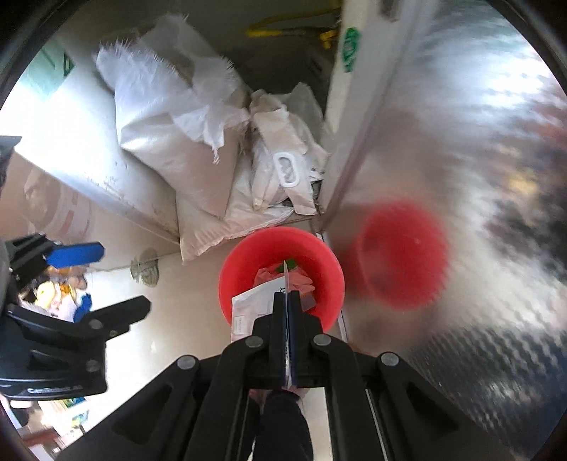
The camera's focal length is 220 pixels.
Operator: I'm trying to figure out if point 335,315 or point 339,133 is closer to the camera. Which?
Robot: point 339,133
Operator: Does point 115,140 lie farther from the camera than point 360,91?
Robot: Yes.
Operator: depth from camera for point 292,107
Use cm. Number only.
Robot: 29.5
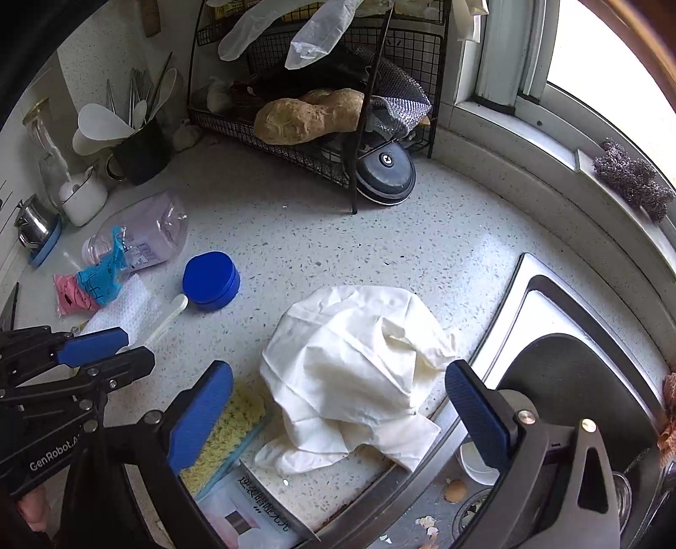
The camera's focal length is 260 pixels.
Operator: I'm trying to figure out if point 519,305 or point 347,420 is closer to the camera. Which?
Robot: point 347,420
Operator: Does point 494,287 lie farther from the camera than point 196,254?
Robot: No.
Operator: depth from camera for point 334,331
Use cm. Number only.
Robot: 10.5
